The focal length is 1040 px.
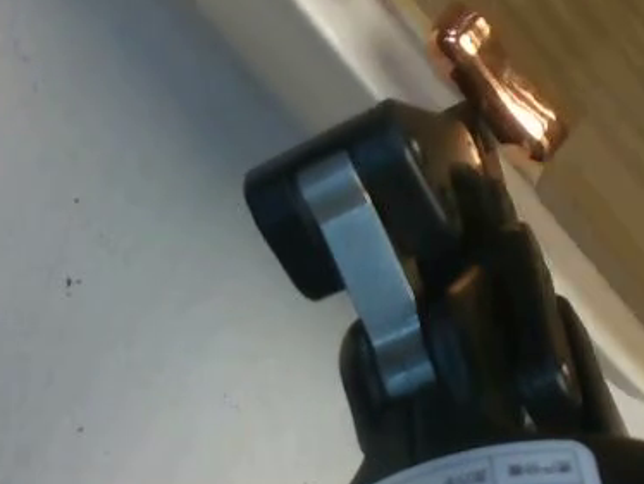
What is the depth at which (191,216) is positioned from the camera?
40.6 centimetres

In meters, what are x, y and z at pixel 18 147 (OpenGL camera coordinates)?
(-0.109, 0.034, -0.378)

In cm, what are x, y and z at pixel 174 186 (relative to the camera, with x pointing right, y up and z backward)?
(-5.6, 2.1, -40.1)

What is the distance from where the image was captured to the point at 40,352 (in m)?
0.395

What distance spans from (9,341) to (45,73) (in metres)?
0.100

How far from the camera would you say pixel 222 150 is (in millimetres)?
405

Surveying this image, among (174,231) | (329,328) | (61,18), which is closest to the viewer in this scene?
(61,18)

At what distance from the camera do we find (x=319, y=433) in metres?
0.444

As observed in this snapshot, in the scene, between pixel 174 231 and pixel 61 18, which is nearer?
pixel 61 18

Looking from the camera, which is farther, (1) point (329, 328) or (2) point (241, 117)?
(1) point (329, 328)

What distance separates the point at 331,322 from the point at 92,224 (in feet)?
0.354

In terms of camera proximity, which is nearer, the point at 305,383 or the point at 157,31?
the point at 157,31

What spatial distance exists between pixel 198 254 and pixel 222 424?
0.073m

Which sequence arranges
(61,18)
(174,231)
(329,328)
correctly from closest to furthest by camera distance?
1. (61,18)
2. (174,231)
3. (329,328)

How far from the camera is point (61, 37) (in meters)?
0.376

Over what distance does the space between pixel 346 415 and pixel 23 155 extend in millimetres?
173

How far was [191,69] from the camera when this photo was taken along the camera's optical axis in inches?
15.55

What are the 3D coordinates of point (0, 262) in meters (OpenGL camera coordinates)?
(-0.117, -0.008, -0.383)

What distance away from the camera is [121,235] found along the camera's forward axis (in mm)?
397

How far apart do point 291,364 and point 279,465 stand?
45mm

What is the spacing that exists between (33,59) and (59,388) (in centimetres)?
12.3

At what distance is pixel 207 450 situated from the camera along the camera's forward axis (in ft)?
1.401

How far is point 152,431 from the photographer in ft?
1.367
